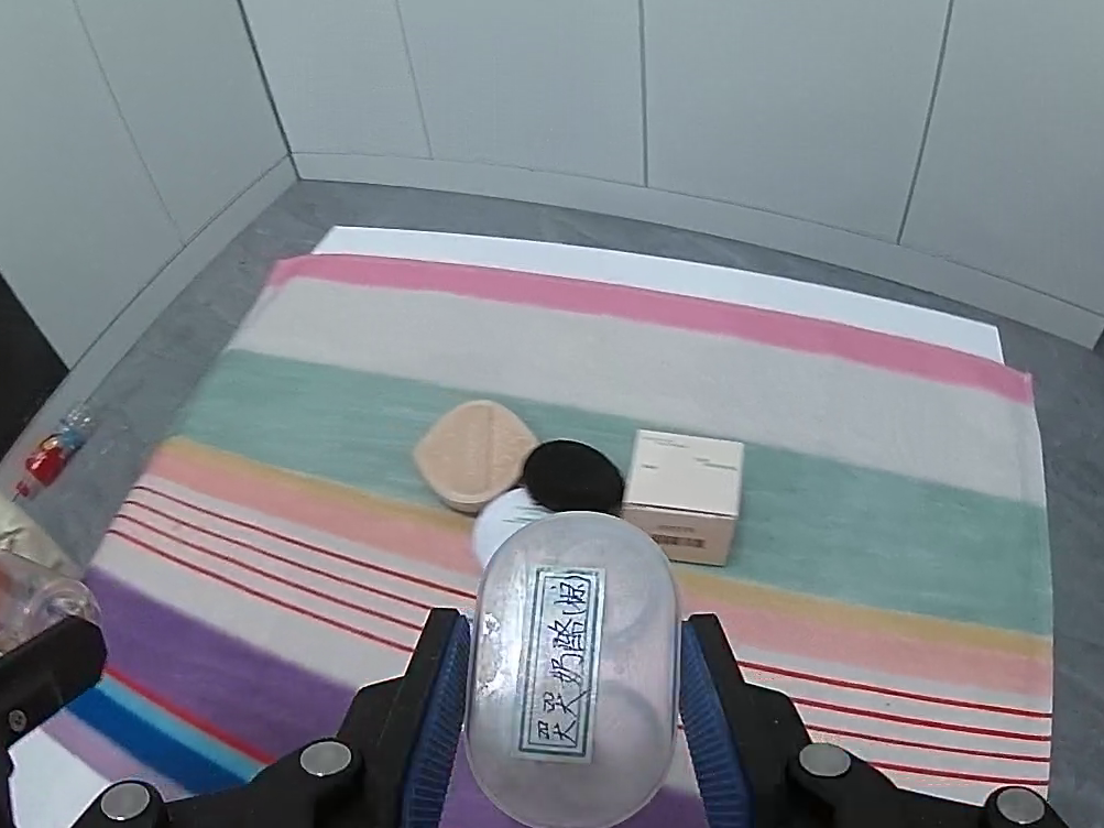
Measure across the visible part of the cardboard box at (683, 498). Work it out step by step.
True size ~ 5.2 cm
Opposite edges: (626, 490), (739, 506)
Size in pixels = sqrt((739 - 626)**2 + (506 - 490)**2) = 114 px
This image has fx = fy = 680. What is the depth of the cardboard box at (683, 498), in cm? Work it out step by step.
Depth = focal length * true size / size in pixels = 680 * 5.2 / 114 = 31.0 cm
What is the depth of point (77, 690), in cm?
12.8
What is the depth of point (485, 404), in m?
0.390
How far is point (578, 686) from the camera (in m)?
0.106
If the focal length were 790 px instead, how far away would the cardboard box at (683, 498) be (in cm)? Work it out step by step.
Depth = focal length * true size / size in pixels = 790 * 5.2 / 114 = 36.0 cm
